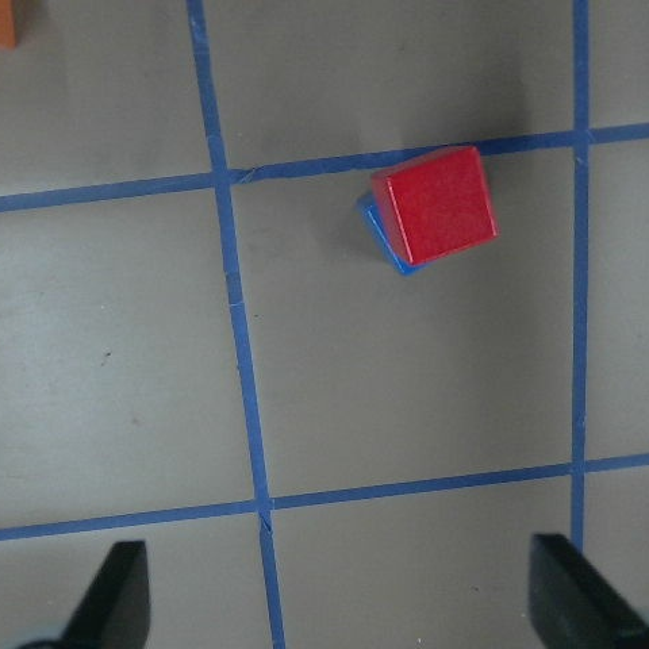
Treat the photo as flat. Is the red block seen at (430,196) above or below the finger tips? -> Above.
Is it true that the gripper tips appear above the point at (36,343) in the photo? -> No.
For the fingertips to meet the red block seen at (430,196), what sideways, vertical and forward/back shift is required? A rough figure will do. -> Right: 6 centimetres, up: 10 centimetres and forward: 18 centimetres.
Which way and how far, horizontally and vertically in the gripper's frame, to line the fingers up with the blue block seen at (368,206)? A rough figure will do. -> Right: 4 centimetres and up: 10 centimetres.
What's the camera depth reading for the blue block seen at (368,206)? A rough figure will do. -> 38 centimetres.
